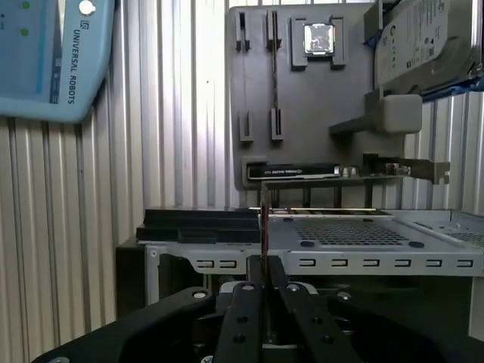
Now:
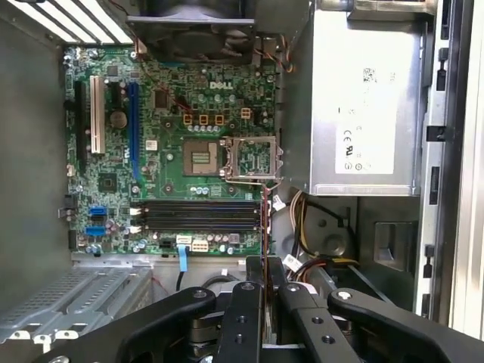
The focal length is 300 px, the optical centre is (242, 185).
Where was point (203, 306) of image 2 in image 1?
on the gripper
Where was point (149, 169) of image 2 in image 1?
hidden
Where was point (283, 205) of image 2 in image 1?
hidden
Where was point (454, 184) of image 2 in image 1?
out of view
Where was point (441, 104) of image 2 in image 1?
out of view
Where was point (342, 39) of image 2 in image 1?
out of view
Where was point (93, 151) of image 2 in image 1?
hidden
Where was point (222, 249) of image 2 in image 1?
out of view
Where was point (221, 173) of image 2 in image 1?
hidden
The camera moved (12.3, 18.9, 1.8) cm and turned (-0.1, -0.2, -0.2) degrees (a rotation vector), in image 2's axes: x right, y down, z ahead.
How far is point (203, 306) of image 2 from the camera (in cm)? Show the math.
Match in image 1: it moves with the camera, so can't triangulate
Depth ≈ 10.4 cm
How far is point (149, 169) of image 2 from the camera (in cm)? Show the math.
Match in image 1: hidden, so can't triangulate
Depth ≈ 35.2 cm
